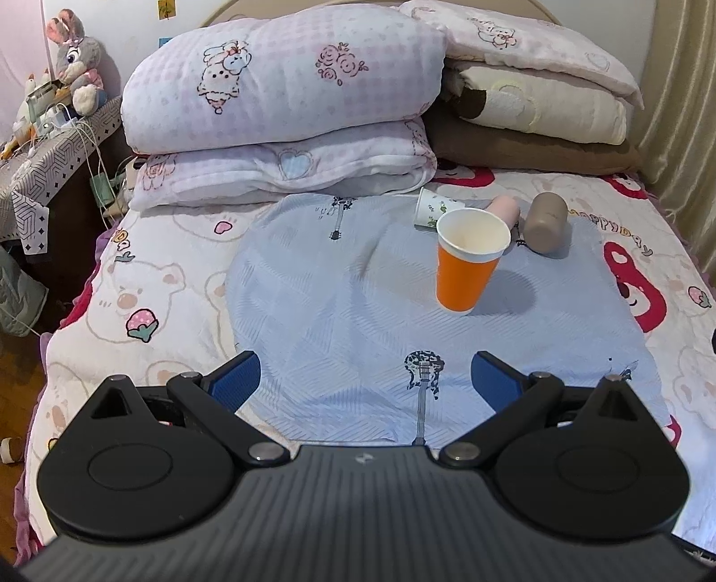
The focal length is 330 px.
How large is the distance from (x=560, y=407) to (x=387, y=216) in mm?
537

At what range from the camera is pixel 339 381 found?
1.290 feet

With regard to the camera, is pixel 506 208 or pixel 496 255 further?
pixel 506 208

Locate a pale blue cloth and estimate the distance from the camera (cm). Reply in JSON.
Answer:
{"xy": [340, 304], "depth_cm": 46.8}

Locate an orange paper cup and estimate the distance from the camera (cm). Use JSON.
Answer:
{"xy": [468, 261], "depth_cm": 36.3}

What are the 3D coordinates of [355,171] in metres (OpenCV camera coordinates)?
(-0.012, -0.199, 0.607)

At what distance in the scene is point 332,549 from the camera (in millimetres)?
37

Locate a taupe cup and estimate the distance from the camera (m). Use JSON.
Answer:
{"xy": [545, 221], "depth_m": 0.486}

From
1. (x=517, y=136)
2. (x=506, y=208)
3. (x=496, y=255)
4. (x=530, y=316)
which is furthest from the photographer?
(x=517, y=136)

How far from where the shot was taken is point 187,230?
0.599 meters

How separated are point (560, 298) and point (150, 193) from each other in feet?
2.576

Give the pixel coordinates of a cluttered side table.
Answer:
(49, 147)

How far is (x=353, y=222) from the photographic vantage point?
59.0cm

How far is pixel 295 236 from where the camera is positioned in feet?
1.871

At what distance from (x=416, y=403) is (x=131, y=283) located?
0.528 meters

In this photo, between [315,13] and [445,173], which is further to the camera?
[445,173]

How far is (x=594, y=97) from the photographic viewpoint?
0.574 metres

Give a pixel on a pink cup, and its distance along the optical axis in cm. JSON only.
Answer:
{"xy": [506, 207], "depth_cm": 52.7}

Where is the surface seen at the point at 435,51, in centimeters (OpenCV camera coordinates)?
(12.5, -38.8, 46.8)

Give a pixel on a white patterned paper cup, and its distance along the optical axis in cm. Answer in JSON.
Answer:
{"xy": [432, 206], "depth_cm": 53.4}

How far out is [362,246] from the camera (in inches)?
21.57

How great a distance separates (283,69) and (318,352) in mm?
450

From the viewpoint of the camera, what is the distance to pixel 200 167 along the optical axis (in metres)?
0.565
